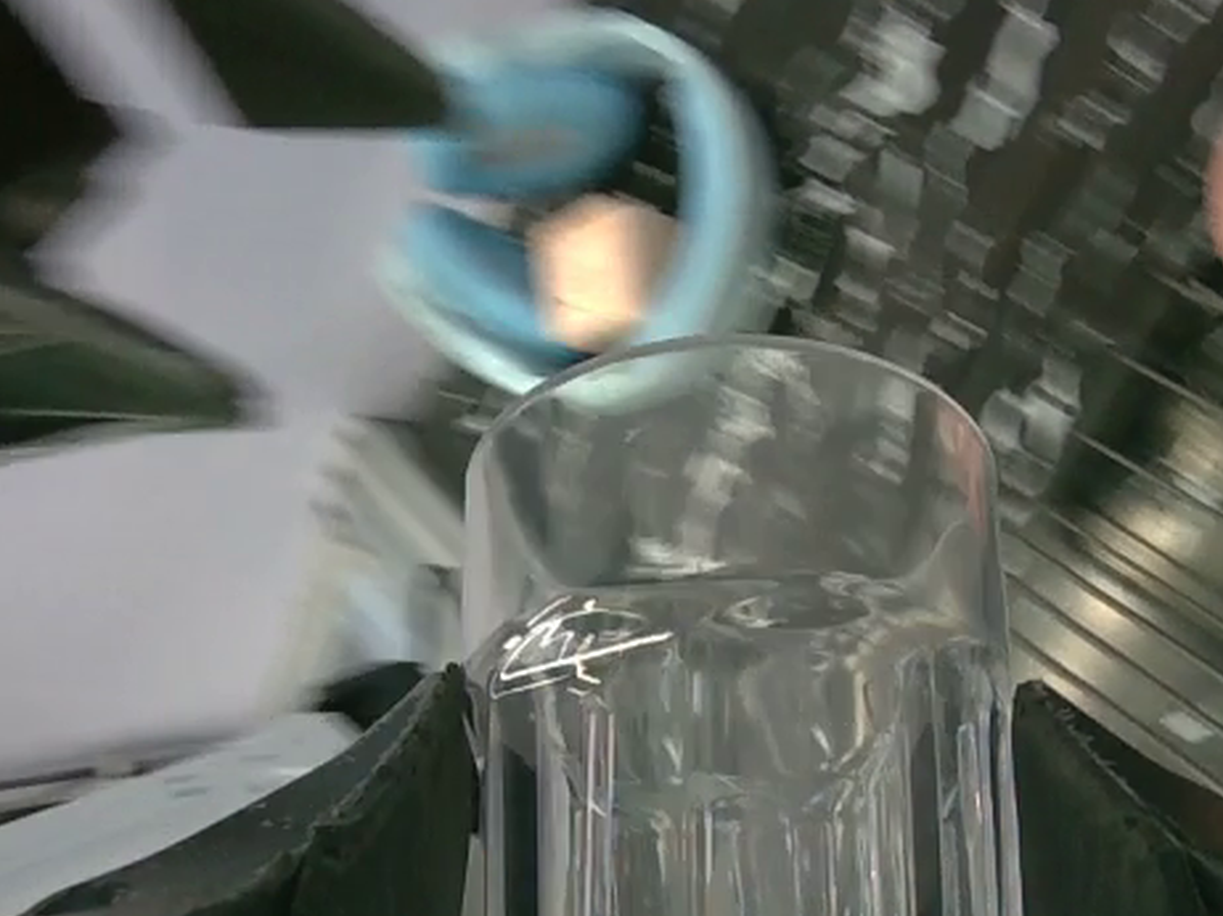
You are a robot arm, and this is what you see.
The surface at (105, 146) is 28.9 cm above the work surface.
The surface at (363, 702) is 13.2 cm above the work surface.
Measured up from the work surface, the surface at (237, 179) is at 10.4 cm.
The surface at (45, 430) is 31.7 cm above the work surface.
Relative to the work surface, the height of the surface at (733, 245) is 1.7 cm.
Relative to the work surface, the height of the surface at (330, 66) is 26.4 cm.
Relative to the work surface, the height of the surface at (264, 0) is 27.8 cm.
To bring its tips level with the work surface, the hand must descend 27.3 cm.
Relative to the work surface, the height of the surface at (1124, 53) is 0.0 cm.
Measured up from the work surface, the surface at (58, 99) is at 29.8 cm.
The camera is 39.0 cm above the work surface.
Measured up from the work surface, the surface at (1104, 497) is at 0.0 cm.
